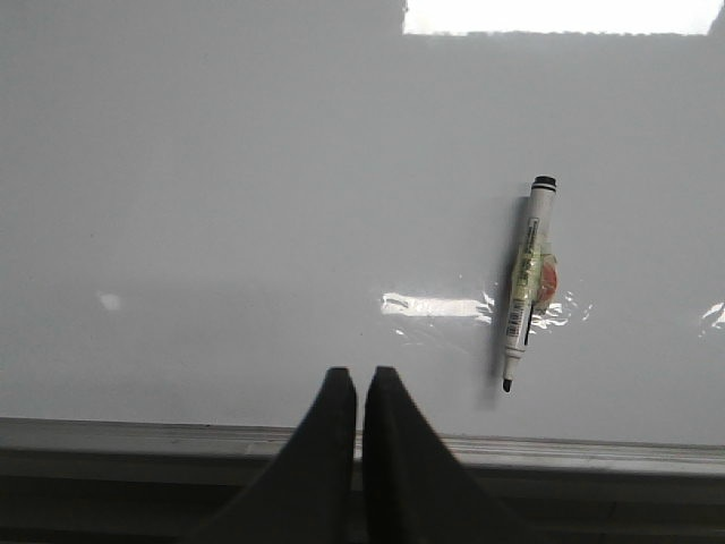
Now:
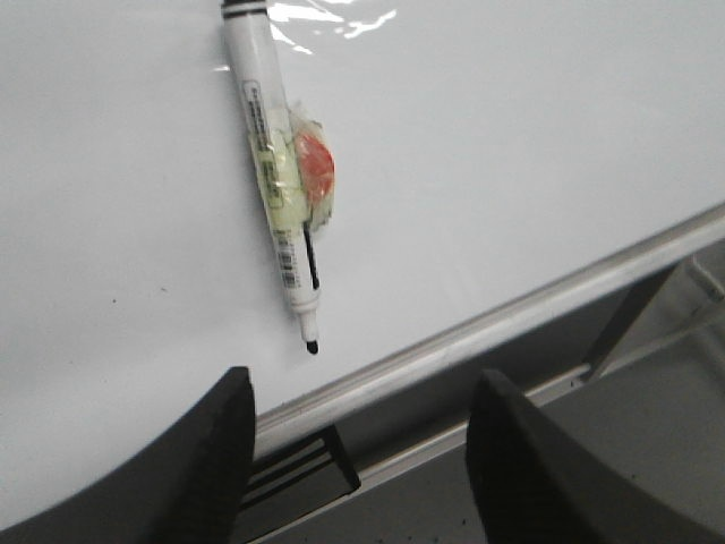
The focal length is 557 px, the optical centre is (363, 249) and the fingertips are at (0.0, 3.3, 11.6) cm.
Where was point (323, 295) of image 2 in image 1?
[526, 358]
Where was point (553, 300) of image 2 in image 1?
[684, 459]
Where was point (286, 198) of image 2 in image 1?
[529, 281]
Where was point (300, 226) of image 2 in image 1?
[530, 301]
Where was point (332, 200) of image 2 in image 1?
[550, 302]
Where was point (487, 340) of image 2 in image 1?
[624, 464]
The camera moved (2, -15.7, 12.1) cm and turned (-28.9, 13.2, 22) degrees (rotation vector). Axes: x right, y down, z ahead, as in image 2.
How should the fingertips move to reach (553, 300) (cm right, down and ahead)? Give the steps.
Match in image 1: (684, 459)
Lens distortion: small
Corrected for the turn = (684, 459) rotated by (28.9, -13.2, -22) degrees = (527, 70)
Shift in y = 70 - 300 = -230 px
Pixels from centre = 70 - 249 = -179 px
Depth = (focal length · move down - pixels from centre · move ahead) / shift = (557 · (-15.7) - (-179) · 12.1) / (-230) = (-8744.9 - (-2165.9)) / (-230) = -6579 / (-230) = 28.6 cm
Right of the camera = (x - centre x) · depth / focal length = (553 - 363) · 28.6 / 557 = 9.8 cm
Down from the camera = (y - centre y) · depth / focal length = (300 - 249) · 28.6 / 557 = 2.6 cm
Offset = (right, down, depth) - fingertips = (9.8, 2.6, 28.6) - (0.0, 3.3, 11.6) = (9.8, -0.7, 17.0) cm
Would the fingertips close on that exact spot? no
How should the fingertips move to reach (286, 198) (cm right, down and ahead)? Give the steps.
Match in image 1: (529, 281)
Lens distortion: small
Corrected for the turn = (529, 281) rotated by (28.9, -13.2, -22) degrees = (351, -55)
Shift in y = -55 - 198 = -253 px
Pixels from centre = -55 - 249 = -304 px
Depth = (focal length · move down - pixels from centre · move ahead) / shift = (557 · (-15.7) - (-304) · 12.1) / (-253) = (-8744.9 - (-3678.4)) / (-253) = -5066.5 / (-253) = 20.0 cm
Right of the camera = (x - centre x) · depth / focal length = (286 - 363) · 20.0 / 557 = -2.8 cm
Down from the camera = (y - centre y) · depth / focal length = (198 - 249) · 20.0 / 557 = -1.8 cm
Offset = (right, down, depth) - fingertips = (-2.8, -1.8, 20.0) - (0.0, 3.3, 11.6) = (-2.8, -5.1, 8.4) cm
Would the fingertips close on that exact spot? no
